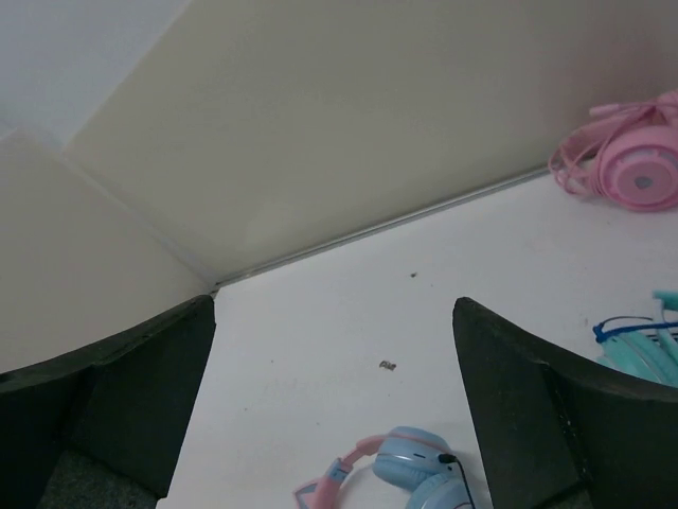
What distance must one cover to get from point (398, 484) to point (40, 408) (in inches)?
16.29

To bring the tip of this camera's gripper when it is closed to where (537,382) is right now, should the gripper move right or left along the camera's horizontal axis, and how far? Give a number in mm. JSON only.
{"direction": "right", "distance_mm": 44}

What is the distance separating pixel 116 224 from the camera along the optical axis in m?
0.98

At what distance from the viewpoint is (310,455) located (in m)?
0.57

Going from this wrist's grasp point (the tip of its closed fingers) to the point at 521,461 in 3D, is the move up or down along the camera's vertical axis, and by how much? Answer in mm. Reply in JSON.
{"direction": "down", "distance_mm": 27}

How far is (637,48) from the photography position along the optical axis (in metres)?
0.56

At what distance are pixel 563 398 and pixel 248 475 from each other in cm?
63.8

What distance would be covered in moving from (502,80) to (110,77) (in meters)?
0.72

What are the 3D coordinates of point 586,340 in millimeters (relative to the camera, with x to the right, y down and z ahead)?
(266, 100, 461)

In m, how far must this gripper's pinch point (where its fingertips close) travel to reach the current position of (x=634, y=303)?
0.45

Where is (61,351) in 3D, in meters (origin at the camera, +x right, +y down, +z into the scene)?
(-0.570, 0.199, 0.818)

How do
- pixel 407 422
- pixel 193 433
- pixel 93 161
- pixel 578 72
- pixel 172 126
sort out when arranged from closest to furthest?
pixel 407 422
pixel 578 72
pixel 193 433
pixel 172 126
pixel 93 161

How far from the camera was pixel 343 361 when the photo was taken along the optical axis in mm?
652

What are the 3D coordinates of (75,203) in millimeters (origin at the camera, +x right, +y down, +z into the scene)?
(-609, -108, 919)

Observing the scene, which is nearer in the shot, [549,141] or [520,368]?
[520,368]

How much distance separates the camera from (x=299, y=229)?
0.95m

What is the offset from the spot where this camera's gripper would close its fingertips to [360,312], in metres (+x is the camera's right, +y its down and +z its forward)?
(0.026, 0.084, 0.560)

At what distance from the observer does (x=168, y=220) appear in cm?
101.7

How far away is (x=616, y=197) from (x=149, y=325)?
1.913 ft

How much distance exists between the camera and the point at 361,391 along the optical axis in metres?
0.59

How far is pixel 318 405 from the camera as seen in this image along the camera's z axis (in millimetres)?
621

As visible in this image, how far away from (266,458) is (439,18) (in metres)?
0.68

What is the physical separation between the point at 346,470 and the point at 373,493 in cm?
4.0

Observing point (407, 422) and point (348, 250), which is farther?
point (348, 250)

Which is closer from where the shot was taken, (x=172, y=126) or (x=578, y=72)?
(x=578, y=72)

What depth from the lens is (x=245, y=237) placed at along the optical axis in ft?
3.30

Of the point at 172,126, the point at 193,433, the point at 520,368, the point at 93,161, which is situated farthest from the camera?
the point at 93,161
